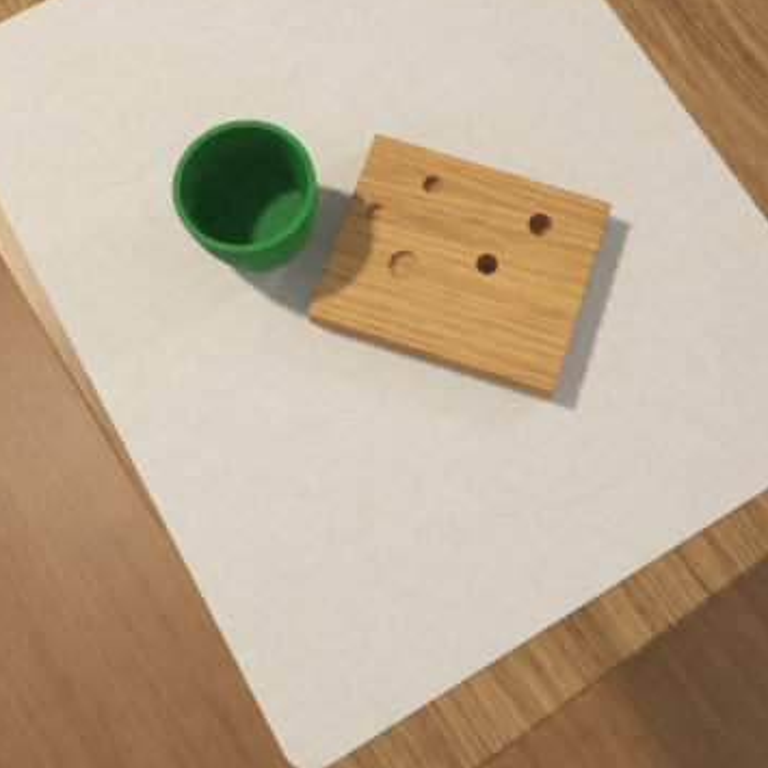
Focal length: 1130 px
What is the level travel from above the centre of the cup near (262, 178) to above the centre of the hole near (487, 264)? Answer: 4.5 in
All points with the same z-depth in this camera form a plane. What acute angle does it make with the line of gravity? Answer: 76°
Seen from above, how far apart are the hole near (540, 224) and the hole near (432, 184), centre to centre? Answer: 2.2 in
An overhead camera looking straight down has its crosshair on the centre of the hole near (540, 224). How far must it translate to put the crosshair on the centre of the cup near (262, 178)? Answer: 5.4 in
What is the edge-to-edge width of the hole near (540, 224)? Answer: 0.5 in
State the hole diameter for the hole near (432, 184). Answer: 0.4 in
